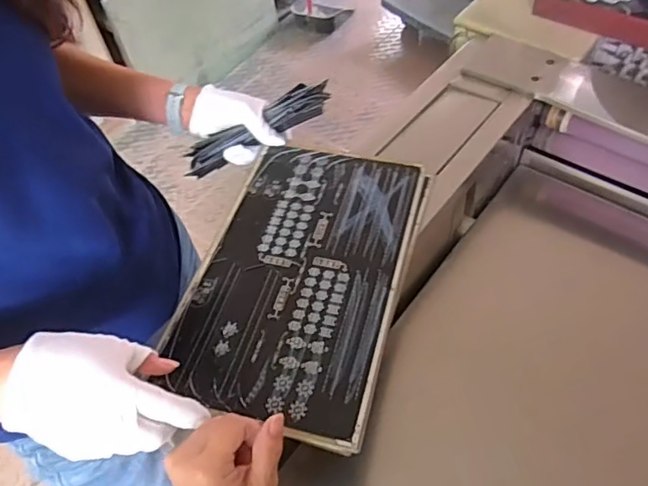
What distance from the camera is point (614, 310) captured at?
833 millimetres

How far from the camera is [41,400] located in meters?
0.427

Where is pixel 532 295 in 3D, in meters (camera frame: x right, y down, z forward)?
(0.348, 0.088, 0.909)

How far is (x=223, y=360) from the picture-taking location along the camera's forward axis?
510 millimetres

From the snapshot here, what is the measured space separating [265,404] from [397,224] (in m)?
0.230

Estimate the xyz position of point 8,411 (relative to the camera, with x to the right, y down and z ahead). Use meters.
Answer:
(-0.232, 0.124, 0.428)

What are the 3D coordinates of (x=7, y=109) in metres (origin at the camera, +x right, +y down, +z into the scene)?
(-0.246, -0.104, 0.453)

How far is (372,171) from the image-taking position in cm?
64.5

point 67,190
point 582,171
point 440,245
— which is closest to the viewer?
point 67,190

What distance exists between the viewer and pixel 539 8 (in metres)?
0.881

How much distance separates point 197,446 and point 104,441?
2.98 inches

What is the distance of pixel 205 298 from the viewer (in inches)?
21.78

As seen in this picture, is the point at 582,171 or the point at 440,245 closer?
the point at 440,245

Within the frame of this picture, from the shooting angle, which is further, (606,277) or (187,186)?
(187,186)

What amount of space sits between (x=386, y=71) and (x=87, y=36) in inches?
48.24

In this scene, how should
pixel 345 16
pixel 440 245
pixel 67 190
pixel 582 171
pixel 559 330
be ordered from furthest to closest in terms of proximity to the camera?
pixel 345 16 → pixel 559 330 → pixel 582 171 → pixel 440 245 → pixel 67 190

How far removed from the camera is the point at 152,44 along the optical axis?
2.173m

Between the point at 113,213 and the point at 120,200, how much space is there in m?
0.025

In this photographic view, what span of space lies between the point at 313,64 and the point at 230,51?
0.374 meters

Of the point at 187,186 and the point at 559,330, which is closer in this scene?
the point at 559,330

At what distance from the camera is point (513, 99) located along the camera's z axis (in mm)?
741

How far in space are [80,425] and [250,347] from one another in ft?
0.489

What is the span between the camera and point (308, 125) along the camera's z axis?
2349 millimetres
